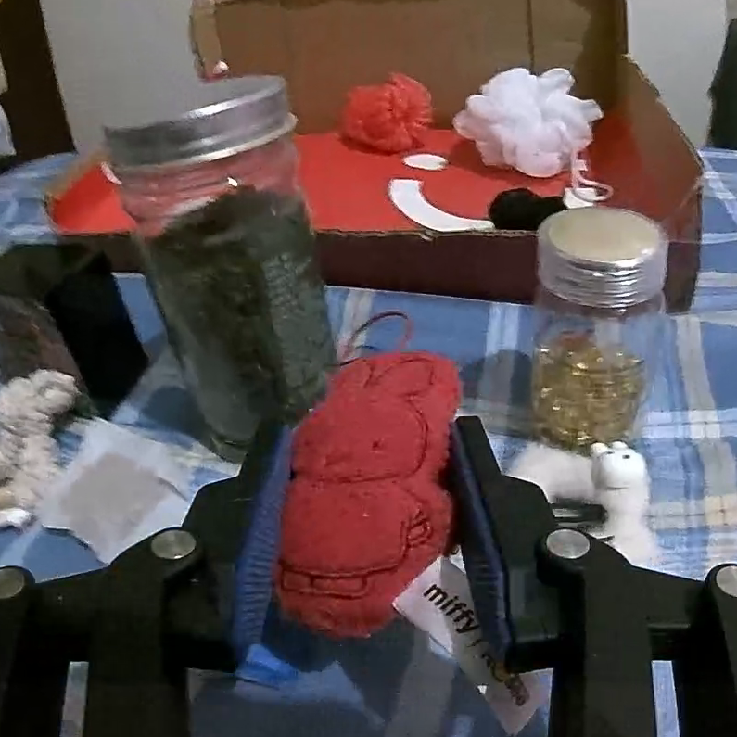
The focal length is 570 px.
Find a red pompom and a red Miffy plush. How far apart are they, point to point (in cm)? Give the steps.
Red pompom: pixel (387, 117), depth ≈ 42.8 cm
Red Miffy plush: pixel (367, 514), depth ≈ 9.9 cm
Offset in the image plane ≈ 17.4 cm
Depth offset = 42.8 − 9.9 = 32.9 cm
Total distance = √(offset in the image plane² + depth offset²) = √(17.4² + 32.9²) = 37.2 cm
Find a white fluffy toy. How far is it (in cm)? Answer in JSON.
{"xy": [1, 476], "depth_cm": 18.6}
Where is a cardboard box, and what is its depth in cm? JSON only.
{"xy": [450, 29], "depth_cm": 44.0}
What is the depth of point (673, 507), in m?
0.157
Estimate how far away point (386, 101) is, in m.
0.425
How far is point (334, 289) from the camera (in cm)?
27.5
